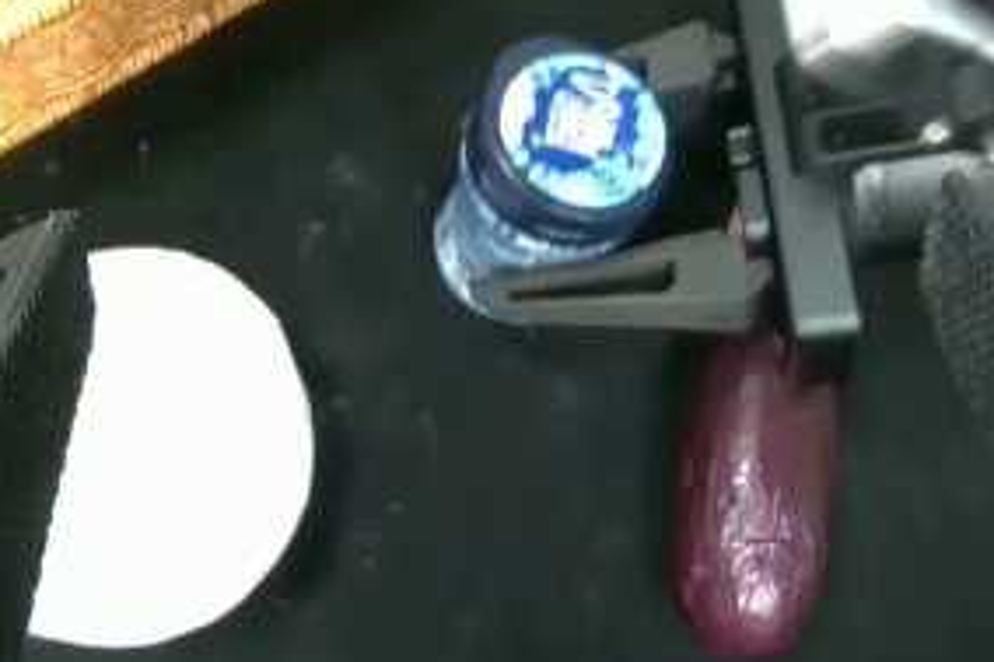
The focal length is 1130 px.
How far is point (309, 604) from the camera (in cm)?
31.0
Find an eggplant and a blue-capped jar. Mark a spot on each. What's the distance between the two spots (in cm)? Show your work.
Eggplant: pixel (768, 418), depth ≈ 29.8 cm
Blue-capped jar: pixel (565, 141), depth ≈ 26.4 cm
Gap across the image ≈ 9.0 cm
Depth gap = 29.8 - 26.4 = 3.4 cm
Total distance = √(gap across the image² + depth gap²) = √(9.0² + 3.4²) = 9.6 cm
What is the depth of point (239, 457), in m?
0.301
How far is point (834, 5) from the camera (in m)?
0.211
